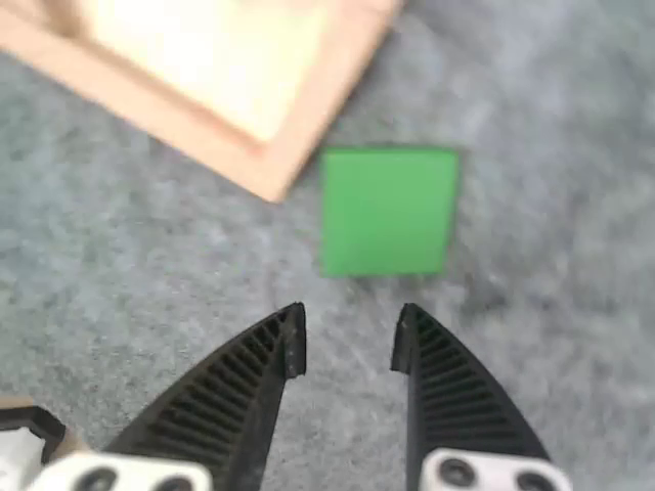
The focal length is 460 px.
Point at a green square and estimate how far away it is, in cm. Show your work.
Position in the image: (389, 209)
Edge pixels: (322, 211), (454, 211)
Span in pixels = 454 - 322 = 132 px
Real span ≈ 3.7 cm
Distance from the camera = focal length * real span / span in pixels = 460 * 3.7 / 132 = 12.9 cm
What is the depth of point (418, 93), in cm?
12.1
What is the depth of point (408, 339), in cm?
11.4
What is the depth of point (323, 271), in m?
0.133
